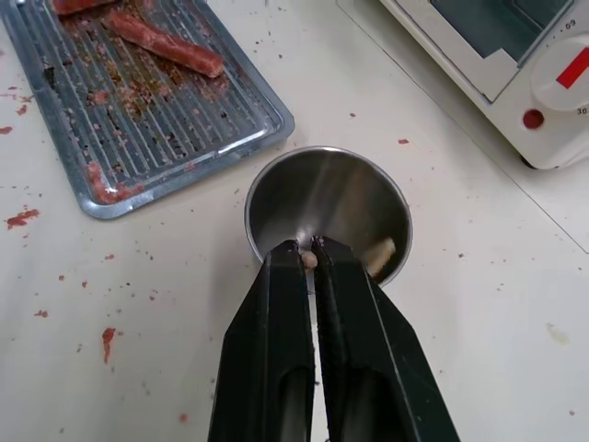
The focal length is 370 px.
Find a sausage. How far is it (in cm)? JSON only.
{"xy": [164, 45], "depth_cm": 26.5}
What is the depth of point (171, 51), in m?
0.27
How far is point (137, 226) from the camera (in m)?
0.22
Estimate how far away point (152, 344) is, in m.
0.19
